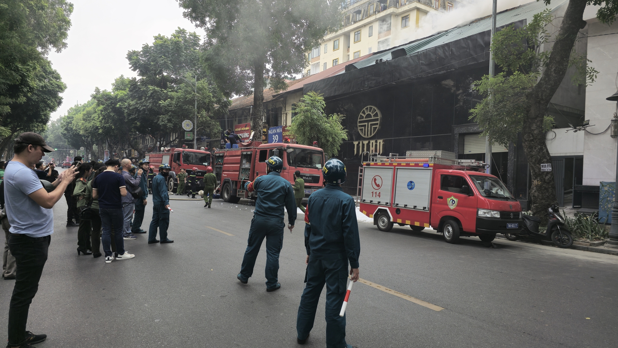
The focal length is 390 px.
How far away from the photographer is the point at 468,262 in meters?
7.41

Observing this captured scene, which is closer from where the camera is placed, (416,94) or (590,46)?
(590,46)

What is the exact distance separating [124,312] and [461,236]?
952 centimetres

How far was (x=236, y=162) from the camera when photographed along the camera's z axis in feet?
64.7

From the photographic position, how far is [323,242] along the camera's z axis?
338 centimetres

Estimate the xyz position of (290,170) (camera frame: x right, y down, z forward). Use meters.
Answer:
(-0.79, -0.14, 16.42)

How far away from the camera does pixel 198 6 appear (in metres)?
23.6

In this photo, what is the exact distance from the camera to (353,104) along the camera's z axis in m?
25.4

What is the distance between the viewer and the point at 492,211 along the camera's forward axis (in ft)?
30.0

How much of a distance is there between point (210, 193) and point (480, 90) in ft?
35.9

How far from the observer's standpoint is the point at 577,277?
647 centimetres

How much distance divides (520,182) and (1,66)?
21358 millimetres

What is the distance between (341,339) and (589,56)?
15665mm

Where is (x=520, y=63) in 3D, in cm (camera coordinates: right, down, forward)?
(636, -330, 1170)

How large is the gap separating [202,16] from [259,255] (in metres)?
20.9

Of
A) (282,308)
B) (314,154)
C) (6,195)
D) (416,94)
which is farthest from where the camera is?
(416,94)

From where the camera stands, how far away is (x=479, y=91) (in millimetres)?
12898

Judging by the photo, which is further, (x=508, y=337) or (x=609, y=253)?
(x=609, y=253)

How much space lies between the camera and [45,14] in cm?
2728

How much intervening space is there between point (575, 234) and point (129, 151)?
62736 mm

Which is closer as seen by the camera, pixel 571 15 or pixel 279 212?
pixel 279 212

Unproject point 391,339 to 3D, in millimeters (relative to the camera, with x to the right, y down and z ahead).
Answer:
(782, 1566, 3686)

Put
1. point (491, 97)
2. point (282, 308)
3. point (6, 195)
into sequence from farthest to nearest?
point (491, 97)
point (282, 308)
point (6, 195)
